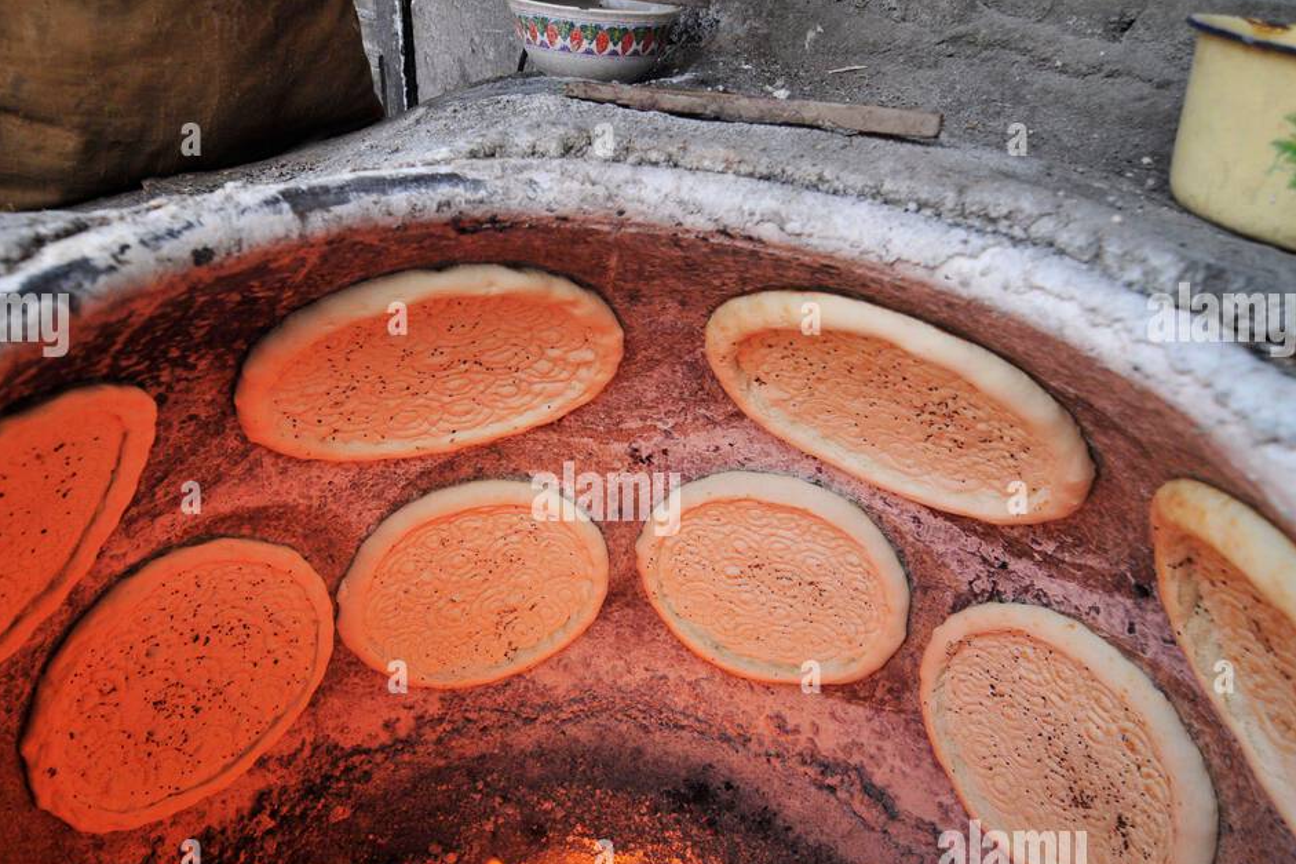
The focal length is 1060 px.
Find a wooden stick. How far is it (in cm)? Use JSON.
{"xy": [765, 110], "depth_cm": 103.6}
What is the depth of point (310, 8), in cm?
112.2
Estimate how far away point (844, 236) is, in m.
0.871
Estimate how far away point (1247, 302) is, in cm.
75.5
